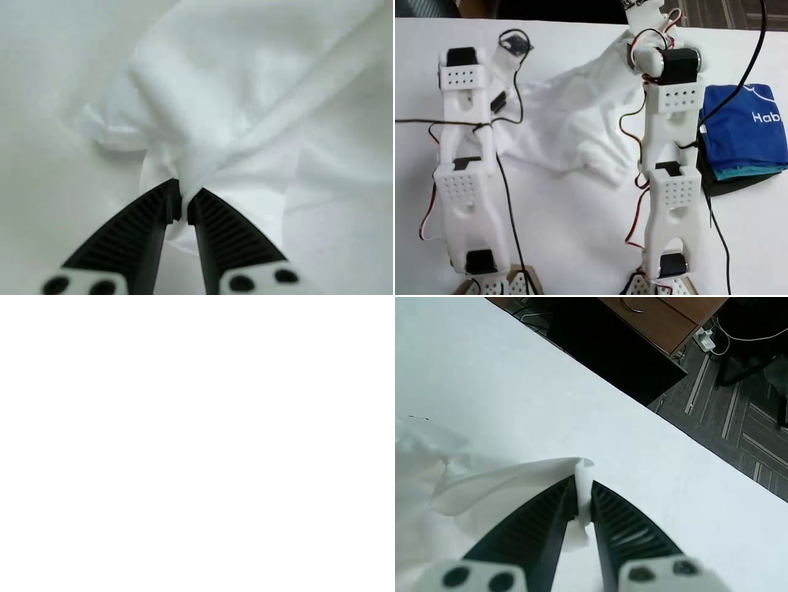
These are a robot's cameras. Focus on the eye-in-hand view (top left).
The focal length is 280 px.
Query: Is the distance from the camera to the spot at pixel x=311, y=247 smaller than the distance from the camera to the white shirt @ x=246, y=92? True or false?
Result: false
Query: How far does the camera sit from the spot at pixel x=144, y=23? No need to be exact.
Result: ~16 centimetres
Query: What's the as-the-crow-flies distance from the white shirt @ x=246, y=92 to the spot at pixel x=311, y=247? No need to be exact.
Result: ~13 centimetres
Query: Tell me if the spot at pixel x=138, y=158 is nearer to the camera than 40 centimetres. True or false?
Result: true
